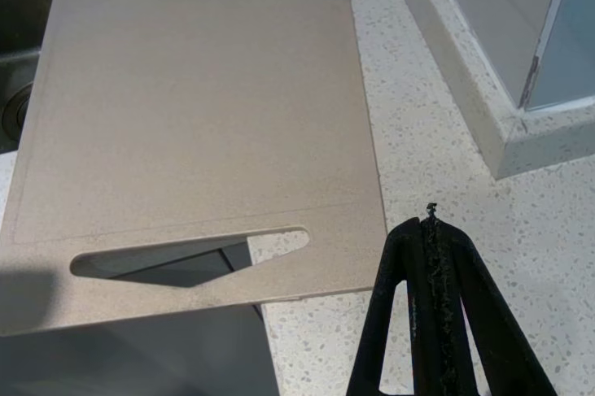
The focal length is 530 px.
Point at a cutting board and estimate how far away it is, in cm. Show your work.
Pixel: (196, 115)
Edges: (18, 150), (367, 106)
Span in the image = sqrt((367 - 18)^2 + (150 - 106)^2) = 352 px
True span ≈ 25.6 cm
Depth = focal length * true span / span in the image = 530 * 25.6 / 352 = 38.5 cm
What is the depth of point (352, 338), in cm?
31.1
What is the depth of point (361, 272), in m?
0.327
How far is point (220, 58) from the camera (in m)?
0.410
